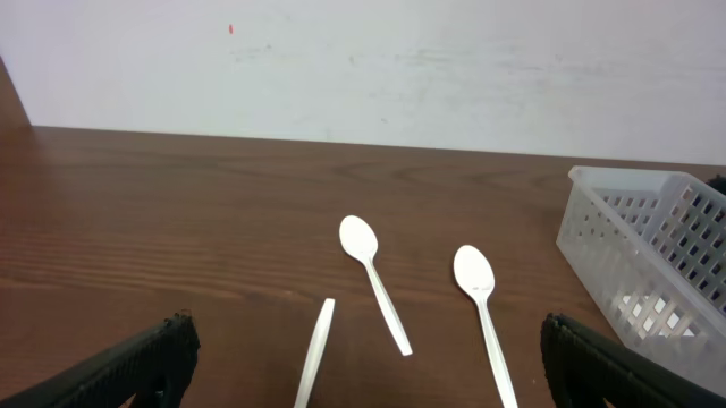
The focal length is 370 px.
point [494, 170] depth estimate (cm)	57
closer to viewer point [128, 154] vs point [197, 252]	point [197, 252]
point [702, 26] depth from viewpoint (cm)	50
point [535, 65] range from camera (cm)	53
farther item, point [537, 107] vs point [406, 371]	point [537, 107]
